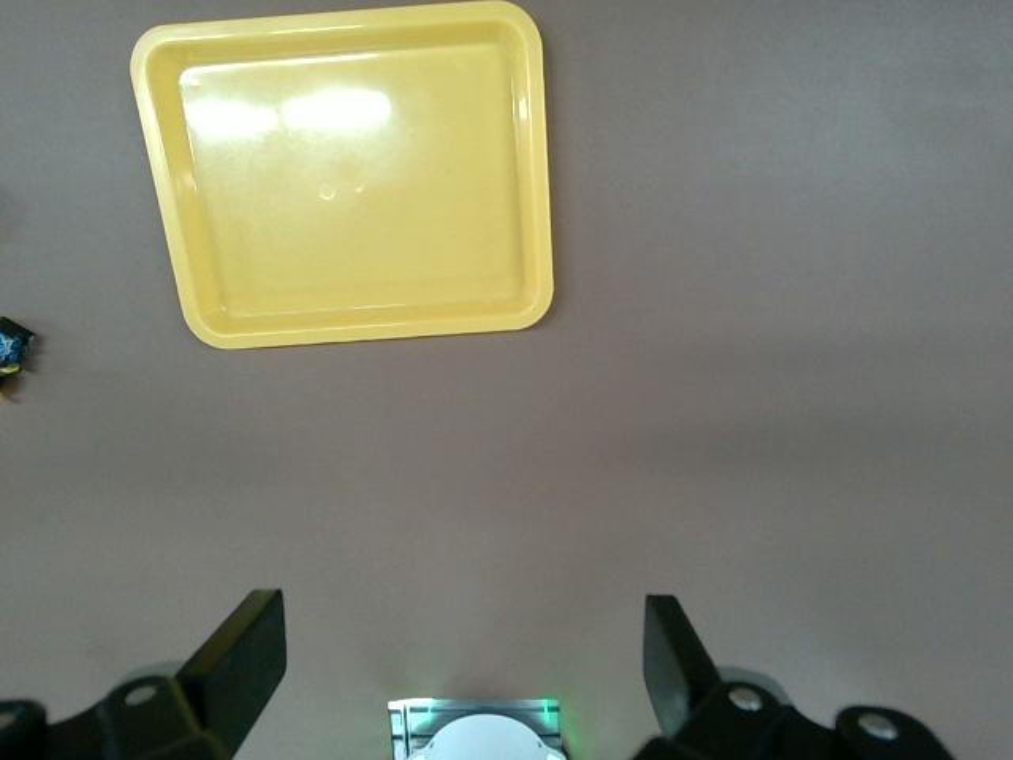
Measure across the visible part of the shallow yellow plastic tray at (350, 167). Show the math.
Actual span ≈ 33.0 cm
Edge pixels: (157, 189), (544, 162)
Apparent span = √((544 − 157)² + (189 − 162)²) = 388 px
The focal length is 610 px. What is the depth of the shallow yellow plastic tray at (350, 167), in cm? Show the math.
Distance = focal length × actual span ÷ apparent span = 610 × 33.0 ÷ 388 = 51.9 cm
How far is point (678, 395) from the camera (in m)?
0.599
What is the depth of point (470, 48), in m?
0.514
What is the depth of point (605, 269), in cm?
56.5
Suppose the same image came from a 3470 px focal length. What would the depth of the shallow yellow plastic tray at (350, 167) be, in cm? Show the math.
Distance = focal length × actual span ÷ apparent span = 3470 × 33.0 ÷ 388 = 295.1 cm
